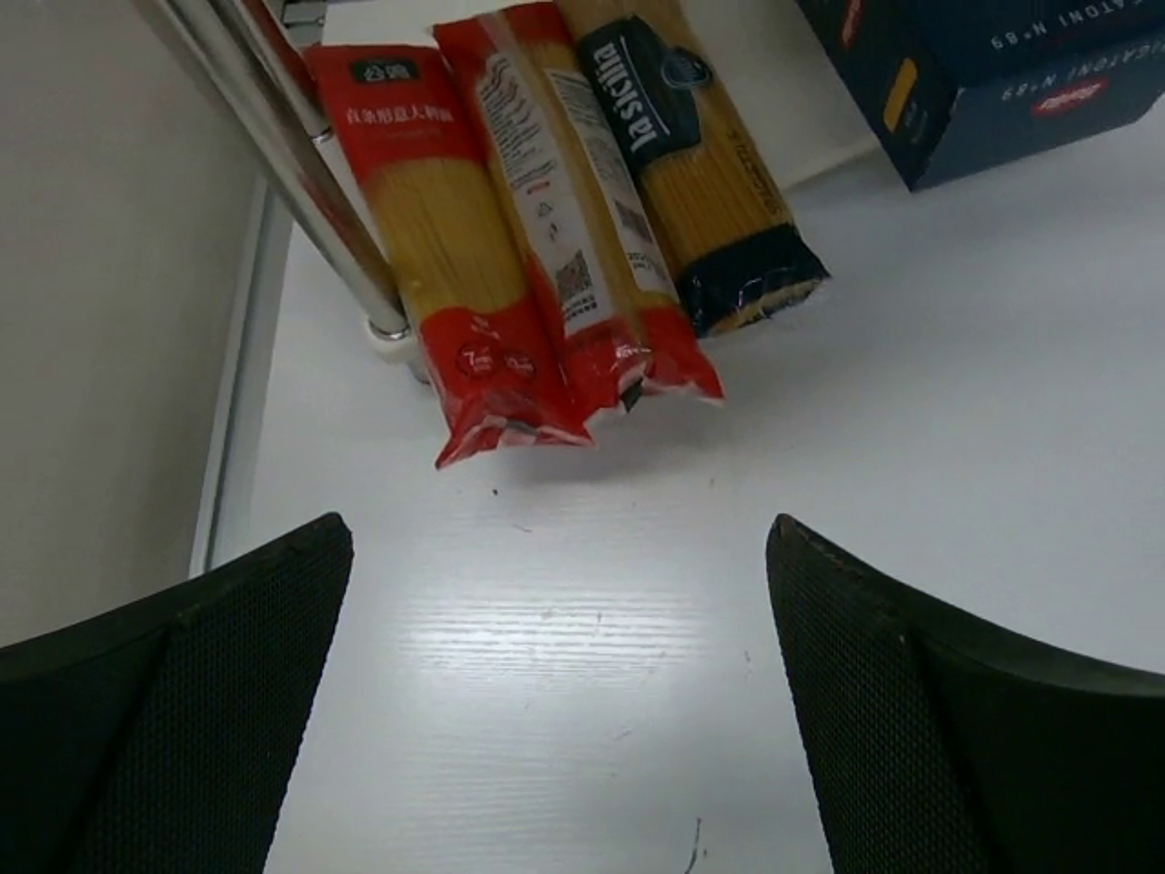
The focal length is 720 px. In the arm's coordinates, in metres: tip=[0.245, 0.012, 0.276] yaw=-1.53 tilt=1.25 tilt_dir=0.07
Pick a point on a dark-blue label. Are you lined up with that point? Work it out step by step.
Dark-blue label: pixel (645, 81)
Where the gripper would land if lowered vertically: (612, 644)
Error right in the picture ~ 0.025 m
Error up in the picture ~ 0.296 m
Picture right, in the arm's axes = (cos(yaw), sin(yaw)) = (cos(-1.53), sin(-1.53)) = (0.041, -0.999)
Picture up, in the arm's axes = (-sin(yaw), cos(yaw)) = (0.999, 0.041)
Move = error right * picture right + error up * picture up = 0.025 * (0.041, -0.999) + 0.296 * (0.999, 0.041) = (0.297, -0.013) m
Goal = tip + move = (0.245, 0.012) + (0.297, -0.013) = (0.542, -0.001) m
Distance to move = sqrt(0.297**2 + (-0.013)**2) = 0.297 m
Lined up (within 0.02 m)? 0.297 >= 0.02, so no
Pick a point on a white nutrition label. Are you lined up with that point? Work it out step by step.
White nutrition label: pixel (548, 204)
Where the gripper would land if lowered vertically: (612, 644)
Error right in the picture ~ -0.026 m
Error up in the picture ~ 0.210 m
Picture right, in the arm's axes = (cos(yaw), sin(yaw)) = (cos(-1.53), sin(-1.53)) = (0.041, -0.999)
Picture up, in the arm's axes = (-sin(yaw), cos(yaw)) = (0.999, 0.041)
Move = error right * picture right + error up * picture up = -0.026 * (0.041, -0.999) + 0.210 * (0.999, 0.041) = (0.209, 0.035) m
Goal = tip + move = (0.245, 0.012) + (0.209, 0.035) = (0.454, 0.047) m
Distance to move = sqrt(0.209**2 + 0.035**2) = 0.212 m
Lined up (within 0.02 m)? 0.212 >= 0.02, so no
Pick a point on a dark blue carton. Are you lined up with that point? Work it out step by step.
Dark blue carton: pixel (969, 86)
Where the gripper would land if lowered vertically: (612, 644)
Error right in the picture ~ 0.179 m
Error up in the picture ~ 0.244 m
Picture right, in the arm's axes = (cos(yaw), sin(yaw)) = (cos(-1.53), sin(-1.53)) = (0.041, -0.999)
Picture up, in the arm's axes = (-sin(yaw), cos(yaw)) = (0.999, 0.041)
Move = error right * picture right + error up * picture up = 0.179 * (0.041, -0.999) + 0.244 * (0.999, 0.041) = (0.251, -0.169) m
Goal = tip + move = (0.245, 0.012) + (0.251, -0.169) = (0.496, -0.157) m
Distance to move = sqrt(0.251**2 + (-0.169)**2) = 0.303 m
Lined up (within 0.02 m)? 0.303 >= 0.02, so no
